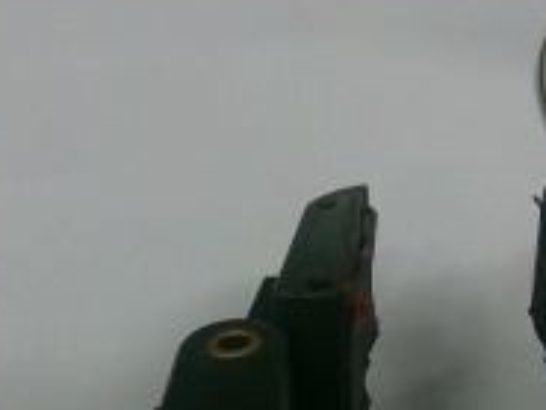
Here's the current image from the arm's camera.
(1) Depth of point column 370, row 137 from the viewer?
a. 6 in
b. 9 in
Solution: a. 6 in
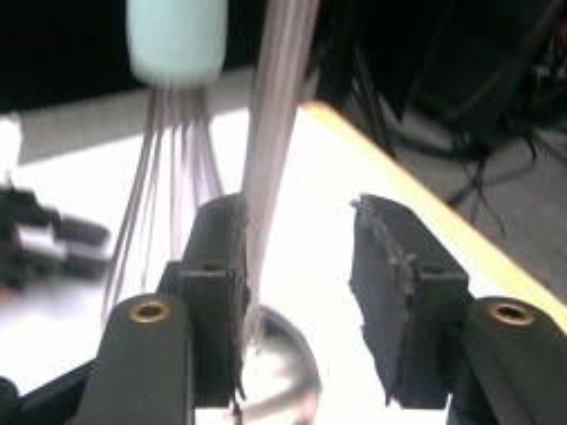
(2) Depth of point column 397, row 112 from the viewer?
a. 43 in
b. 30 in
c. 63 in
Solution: c. 63 in
